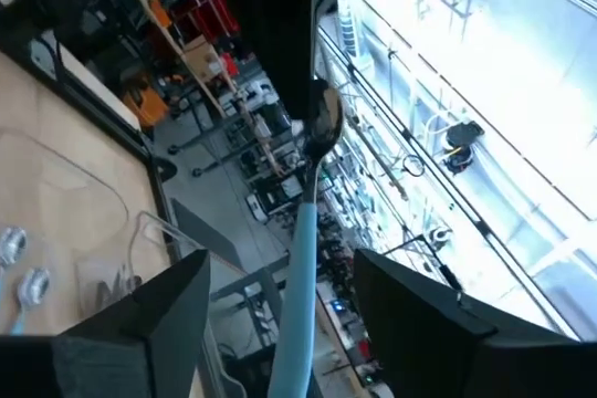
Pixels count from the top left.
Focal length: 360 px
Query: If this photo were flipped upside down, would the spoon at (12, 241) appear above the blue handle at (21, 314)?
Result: no
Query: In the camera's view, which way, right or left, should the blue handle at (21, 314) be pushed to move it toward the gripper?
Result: right
